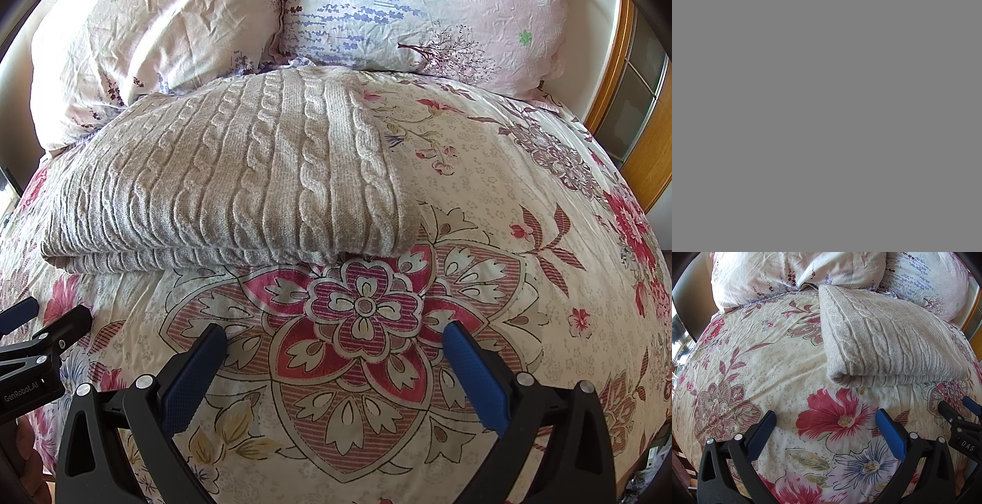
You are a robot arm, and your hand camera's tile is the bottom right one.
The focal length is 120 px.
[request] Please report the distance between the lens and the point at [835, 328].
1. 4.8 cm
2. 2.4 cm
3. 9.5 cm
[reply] 3. 9.5 cm
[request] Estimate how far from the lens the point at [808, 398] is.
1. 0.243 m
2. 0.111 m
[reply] 2. 0.111 m
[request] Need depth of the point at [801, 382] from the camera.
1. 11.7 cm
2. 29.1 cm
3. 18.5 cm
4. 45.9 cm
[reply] 1. 11.7 cm
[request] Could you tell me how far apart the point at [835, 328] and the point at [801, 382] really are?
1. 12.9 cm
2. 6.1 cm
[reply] 2. 6.1 cm
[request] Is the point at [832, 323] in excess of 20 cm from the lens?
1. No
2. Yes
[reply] 1. No
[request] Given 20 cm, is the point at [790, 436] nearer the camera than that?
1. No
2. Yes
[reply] 2. Yes
